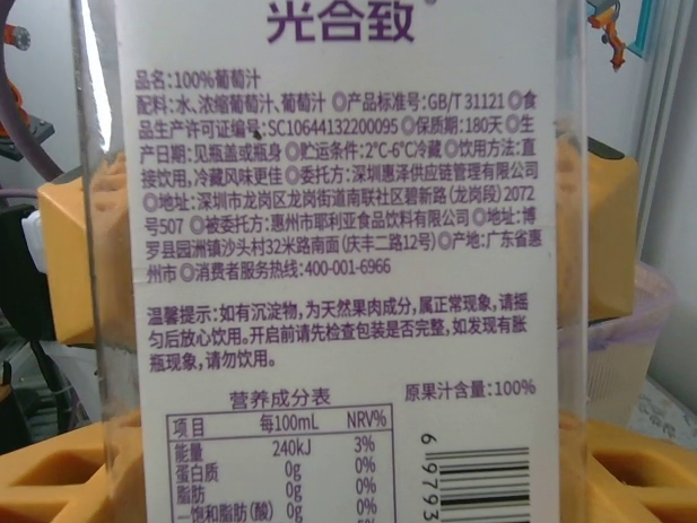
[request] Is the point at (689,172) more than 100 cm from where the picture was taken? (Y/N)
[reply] N
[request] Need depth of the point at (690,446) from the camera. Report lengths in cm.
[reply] That's 64.6 cm.
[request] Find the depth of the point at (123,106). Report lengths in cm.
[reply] It's about 5.4 cm away.
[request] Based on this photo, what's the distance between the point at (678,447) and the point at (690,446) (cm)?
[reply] I'd say 77.2 cm.
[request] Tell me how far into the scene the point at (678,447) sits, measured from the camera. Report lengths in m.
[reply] It's roughly 0.070 m from the lens.
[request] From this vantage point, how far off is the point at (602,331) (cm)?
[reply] That's 42.5 cm.
